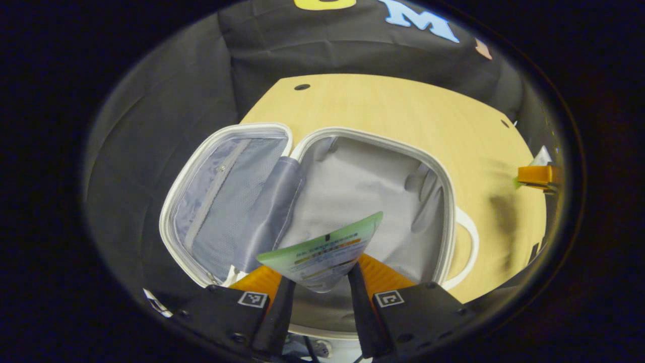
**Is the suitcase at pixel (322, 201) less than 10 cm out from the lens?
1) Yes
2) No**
2

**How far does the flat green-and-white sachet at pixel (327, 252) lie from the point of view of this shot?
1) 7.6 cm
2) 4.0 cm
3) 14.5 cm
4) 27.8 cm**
1

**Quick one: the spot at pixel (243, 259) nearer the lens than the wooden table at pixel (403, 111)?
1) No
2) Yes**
2

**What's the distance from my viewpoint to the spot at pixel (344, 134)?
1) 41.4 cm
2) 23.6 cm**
2

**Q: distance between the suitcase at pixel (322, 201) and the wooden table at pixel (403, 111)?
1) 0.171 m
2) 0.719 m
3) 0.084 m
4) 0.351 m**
4

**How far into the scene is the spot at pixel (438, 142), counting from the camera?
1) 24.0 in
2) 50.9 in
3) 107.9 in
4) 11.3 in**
4

